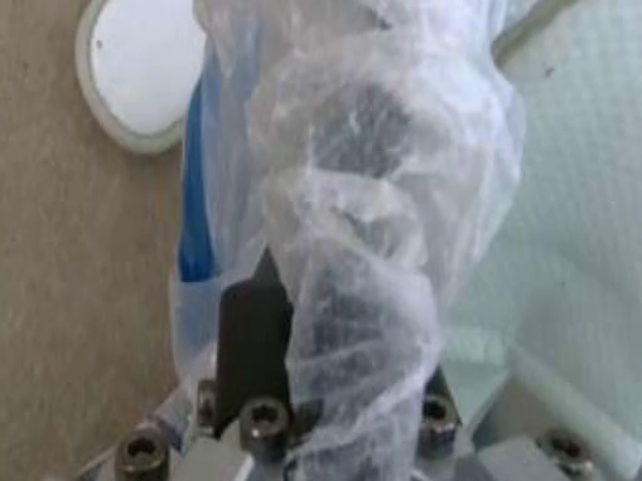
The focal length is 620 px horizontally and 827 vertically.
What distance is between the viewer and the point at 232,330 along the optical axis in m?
0.115

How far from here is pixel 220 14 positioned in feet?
0.448

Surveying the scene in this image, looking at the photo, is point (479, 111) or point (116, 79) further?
point (116, 79)

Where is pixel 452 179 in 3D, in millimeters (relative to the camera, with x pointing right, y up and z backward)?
(22, 8, -107)

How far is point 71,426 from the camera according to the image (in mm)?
365

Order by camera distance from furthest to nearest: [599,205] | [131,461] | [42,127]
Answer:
1. [42,127]
2. [599,205]
3. [131,461]

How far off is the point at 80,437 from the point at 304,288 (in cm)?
31.5

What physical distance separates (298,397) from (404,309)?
21 millimetres

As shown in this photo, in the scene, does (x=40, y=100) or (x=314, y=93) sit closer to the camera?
(x=314, y=93)

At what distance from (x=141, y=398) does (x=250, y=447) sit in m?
0.313

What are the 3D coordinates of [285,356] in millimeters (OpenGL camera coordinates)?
(-7, -16, -110)

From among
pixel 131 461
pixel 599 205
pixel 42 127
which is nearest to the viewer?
pixel 131 461

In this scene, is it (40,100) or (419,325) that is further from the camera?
(40,100)

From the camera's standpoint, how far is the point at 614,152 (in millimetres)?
163

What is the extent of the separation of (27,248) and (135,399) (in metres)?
0.099

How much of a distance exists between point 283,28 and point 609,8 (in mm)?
80

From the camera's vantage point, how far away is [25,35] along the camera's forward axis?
37.0 cm

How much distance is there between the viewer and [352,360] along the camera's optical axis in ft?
0.334

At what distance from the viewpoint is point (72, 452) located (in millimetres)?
365

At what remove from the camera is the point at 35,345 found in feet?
1.175

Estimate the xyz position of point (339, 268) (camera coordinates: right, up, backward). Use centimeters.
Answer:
(0.3, -0.4, -10.1)

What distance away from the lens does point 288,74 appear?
110 mm
